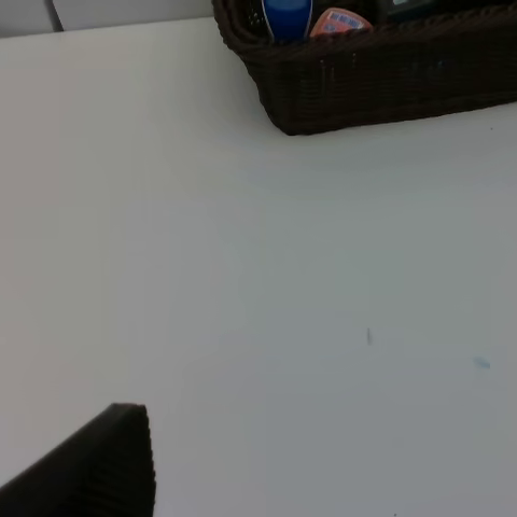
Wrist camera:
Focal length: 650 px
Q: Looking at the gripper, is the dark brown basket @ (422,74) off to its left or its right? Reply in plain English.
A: To grasp the dark brown basket @ (422,74), the jaws have to slide right.
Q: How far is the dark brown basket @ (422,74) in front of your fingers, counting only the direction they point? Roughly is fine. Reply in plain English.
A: Projected onto the approach axis, the distance from the fingertips to the dark brown basket @ (422,74) comes to 38cm.
